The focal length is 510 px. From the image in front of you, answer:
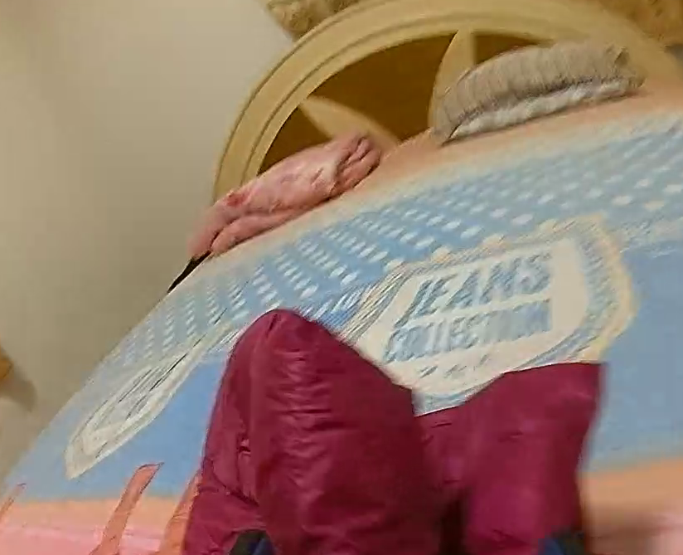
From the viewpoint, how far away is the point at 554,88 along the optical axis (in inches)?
51.69

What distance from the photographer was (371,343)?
551mm

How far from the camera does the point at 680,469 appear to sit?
0.764 feet

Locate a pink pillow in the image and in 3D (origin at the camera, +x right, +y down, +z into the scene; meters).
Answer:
(300, 184), at (-0.116, -0.261, 1.408)

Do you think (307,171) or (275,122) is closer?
(307,171)

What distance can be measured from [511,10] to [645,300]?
1440 mm

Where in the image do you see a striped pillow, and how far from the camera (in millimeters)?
[532, 76], 1344 millimeters

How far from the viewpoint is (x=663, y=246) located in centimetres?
45.8

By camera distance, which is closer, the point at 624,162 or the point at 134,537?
the point at 134,537

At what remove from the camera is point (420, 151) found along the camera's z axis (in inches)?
58.53

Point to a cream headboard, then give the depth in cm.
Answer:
(399,35), 161.0 cm

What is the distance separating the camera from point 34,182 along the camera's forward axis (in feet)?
6.339

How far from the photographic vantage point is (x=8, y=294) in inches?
68.05

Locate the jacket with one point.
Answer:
(333, 466)

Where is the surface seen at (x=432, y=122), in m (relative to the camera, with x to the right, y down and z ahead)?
(0.277, -0.515, 1.596)

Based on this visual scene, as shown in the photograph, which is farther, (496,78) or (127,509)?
(496,78)

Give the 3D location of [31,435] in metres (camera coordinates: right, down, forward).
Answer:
(-1.221, 0.521, 1.647)

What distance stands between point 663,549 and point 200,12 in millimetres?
2155

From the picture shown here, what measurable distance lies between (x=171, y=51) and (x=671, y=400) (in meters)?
2.126

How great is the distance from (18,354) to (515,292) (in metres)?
1.896

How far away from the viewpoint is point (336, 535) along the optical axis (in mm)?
153
